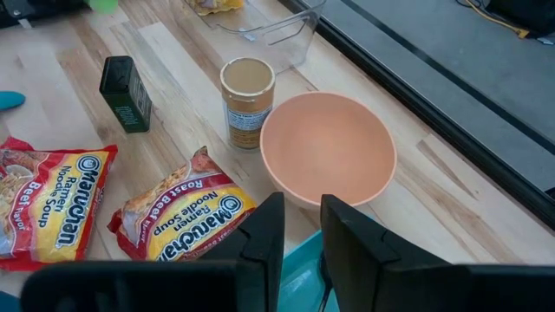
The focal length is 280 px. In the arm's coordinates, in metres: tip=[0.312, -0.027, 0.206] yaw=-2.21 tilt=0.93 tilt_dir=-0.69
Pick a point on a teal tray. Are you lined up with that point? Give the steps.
Teal tray: pixel (301, 289)
Where the gripper would land if it went straight down: (273, 288)
Gap right in the image ≈ 0.028 m
Gap up in the image ≈ -0.002 m
Image right, in the arm's axes = (cos(yaw), sin(yaw)) = (cos(-2.21), sin(-2.21)) = (-0.597, -0.803)
Image up, in the arm's axes = (-sin(yaw), cos(yaw)) = (0.803, -0.597)
Move = gap right × image right + gap up × image up = 0.028 × (-0.597, -0.803) + (-0.002) × (0.803, -0.597) = (-0.018, -0.021) m
New position = tip + move = (0.312, -0.027) + (-0.018, -0.021) = (0.294, -0.048) m
Length of the move = √((-0.018)² + (-0.021)²) = 0.028 m
Lined up (within 0.02 m)? 0.028 ≥ 0.02, so no
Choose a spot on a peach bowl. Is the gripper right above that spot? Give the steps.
Peach bowl: pixel (328, 146)
Where the gripper would land if it went straight down: (273, 288)
Gap right in the image ≈ 0.068 m
Gap up in the image ≈ 0.168 m
Image right, in the arm's axes = (cos(yaw), sin(yaw)) = (cos(-2.21), sin(-2.21)) = (-0.597, -0.803)
Image up, in the arm's axes = (-sin(yaw), cos(yaw)) = (0.803, -0.597)
Move = gap right × image right + gap up × image up = 0.068 × (-0.597, -0.803) + 0.168 × (0.803, -0.597) = (0.094, -0.155) m
New position = tip + move = (0.312, -0.027) + (0.094, -0.155) = (0.406, -0.182) m
Length of the move = √(0.094² + (-0.155)²) = 0.181 m
Lined up (within 0.02 m)? 0.181 ≥ 0.02, so no
